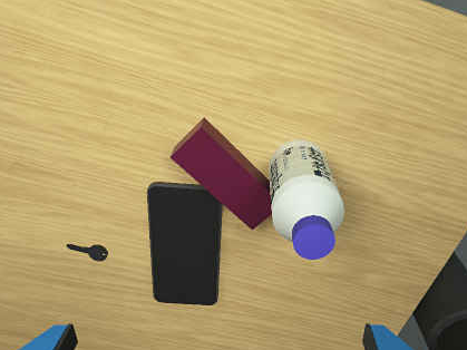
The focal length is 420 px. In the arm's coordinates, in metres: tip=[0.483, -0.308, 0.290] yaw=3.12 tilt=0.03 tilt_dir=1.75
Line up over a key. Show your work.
Key: at (91, 251)
Going straight down, the gripper lands at: (242, 80)
Offset right in the image ~ -0.166 m
Offset up in the image ~ -0.178 m
Image right, in the arm's axes = (cos(yaw), sin(yaw)) = (cos(3.12), sin(3.12)) = (-1.000, 0.022)
Image up, in the arm's axes = (-sin(yaw), cos(yaw)) = (-0.022, -1.000)
Move = offset right * image right + offset up * image up = -0.166 * (-1.000, 0.022) + (-0.178) * (-0.022, -1.000) = (0.170, 0.174) m
New position = tip + move = (0.483, -0.308) + (0.170, 0.174) = (0.653, -0.134) m
Length of the move = sqrt(0.170**2 + 0.174**2) = 0.243 m
Lined up before moving (within 0.02 m)? 0.243 >= 0.02, so no
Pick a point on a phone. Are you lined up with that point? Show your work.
Phone: at (184, 243)
Going straight down, the gripper lands at: (242, 80)
Offset right in the image ~ -0.063 m
Offset up in the image ~ -0.164 m
Image right, in the arm's axes = (cos(yaw), sin(yaw)) = (cos(3.12), sin(3.12)) = (-1.000, 0.022)
Image up, in the arm's axes = (-sin(yaw), cos(yaw)) = (-0.022, -1.000)
Move = offset right * image right + offset up * image up = -0.063 * (-1.000, 0.022) + (-0.164) * (-0.022, -1.000) = (0.067, 0.163) m
New position = tip + move = (0.483, -0.308) + (0.067, 0.163) = (0.550, -0.145) m
Length of the move = sqrt(0.067**2 + 0.163**2) = 0.176 m
Lined up (within 0.02 m)? 0.176 >= 0.02, so no
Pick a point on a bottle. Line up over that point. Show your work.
Bottle: at (304, 198)
Going straight down, the gripper lands at: (242, 80)
Offset right in the image ~ 0.047 m
Offset up in the image ~ -0.061 m
Image right, in the arm's axes = (cos(yaw), sin(yaw)) = (cos(3.12), sin(3.12)) = (-1.000, 0.022)
Image up, in the arm's axes = (-sin(yaw), cos(yaw)) = (-0.022, -1.000)
Move = offset right * image right + offset up * image up = 0.047 * (-1.000, 0.022) + (-0.061) * (-0.022, -1.000) = (-0.046, 0.062) m
New position = tip + move = (0.483, -0.308) + (-0.046, 0.062) = (0.437, -0.246) m
Length of the move = sqrt((-0.046)**2 + 0.062**2) = 0.077 m
Lined up before moving (within 0.02 m)? 0.077 >= 0.02, so no
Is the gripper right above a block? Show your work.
Block: at (224, 173)
Going straight down, the gripper lands at: (242, 80)
Offset right in the image ~ -0.016 m
Offset up in the image ~ -0.074 m
Image right, in the arm's axes = (cos(yaw), sin(yaw)) = (cos(3.12), sin(3.12)) = (-1.000, 0.022)
Image up, in the arm's axes = (-sin(yaw), cos(yaw)) = (-0.022, -1.000)
Move = offset right * image right + offset up * image up = -0.016 * (-1.000, 0.022) + (-0.074) * (-0.022, -1.000) = (0.018, 0.074) m
New position = tip + move = (0.483, -0.308) + (0.018, 0.074) = (0.501, -0.234) m
Length of the move = sqrt(0.018**2 + 0.074**2) = 0.076 m
Lined up (within 0.02 m)? 0.076 >= 0.02, so no
